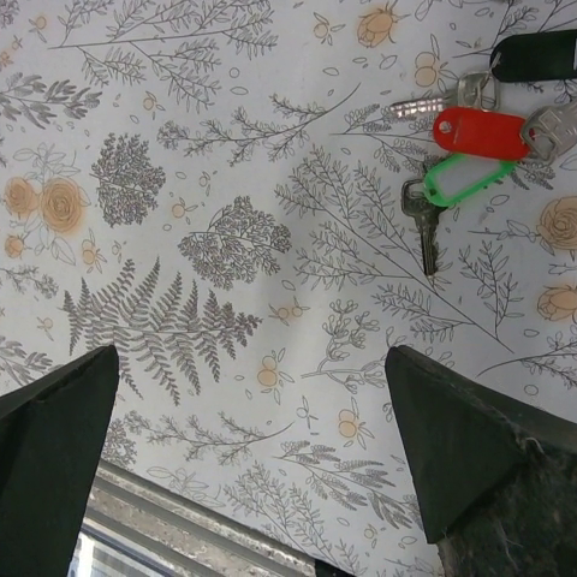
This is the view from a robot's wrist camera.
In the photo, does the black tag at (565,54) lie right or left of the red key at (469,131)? right
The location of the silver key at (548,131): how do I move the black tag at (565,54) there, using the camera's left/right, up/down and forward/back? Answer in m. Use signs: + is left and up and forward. (+0.004, -0.034, +0.007)
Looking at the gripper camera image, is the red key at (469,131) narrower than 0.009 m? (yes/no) No.
